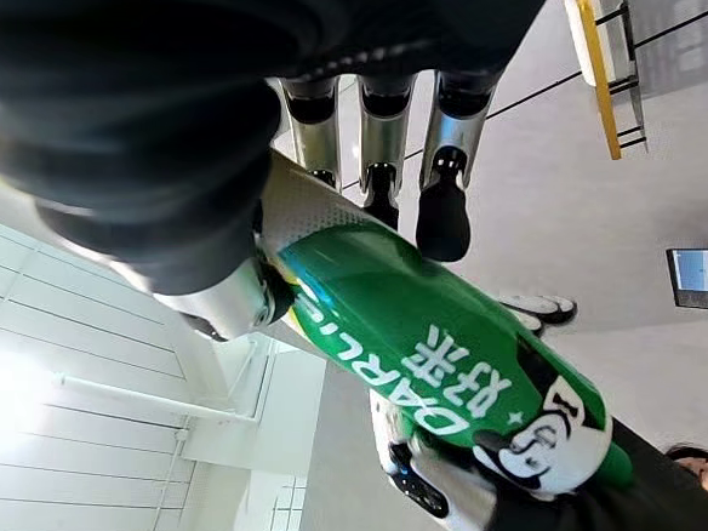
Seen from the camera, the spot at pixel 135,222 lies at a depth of 0.06 m.
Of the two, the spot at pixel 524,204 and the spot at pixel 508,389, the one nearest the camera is the spot at pixel 508,389.
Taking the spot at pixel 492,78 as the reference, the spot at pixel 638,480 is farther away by 0.03 m.
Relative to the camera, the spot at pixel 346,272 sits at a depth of 0.10 m.
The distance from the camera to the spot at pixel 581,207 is 0.93 m.
